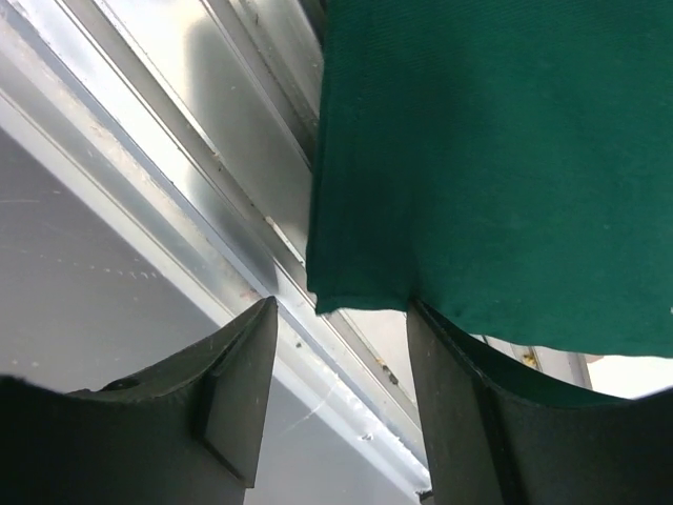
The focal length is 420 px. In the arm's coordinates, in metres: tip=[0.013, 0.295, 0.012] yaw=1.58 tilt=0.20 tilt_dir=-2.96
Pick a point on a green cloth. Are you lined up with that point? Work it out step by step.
Green cloth: pixel (494, 168)
Going straight down, the gripper lands at: (341, 308)
Error right in the image ≈ 0.044 m
Error up in the image ≈ 0.054 m
Image right, in the arm's axes = (cos(yaw), sin(yaw)) = (cos(1.58), sin(1.58)) = (-0.009, 1.000)
Image up, in the arm's axes = (-sin(yaw), cos(yaw)) = (-1.000, -0.009)
Move = error right × image right + error up × image up = 0.044 × (-0.009, 1.000) + 0.054 × (-1.000, -0.009) = (-0.054, 0.044) m
Goal = tip + move = (0.013, 0.295) + (-0.054, 0.044) = (-0.041, 0.339) m
Distance to move = √((-0.054)² + 0.044²) = 0.070 m
Lined up (within 0.02 m)? 0.070 ≥ 0.02, so no
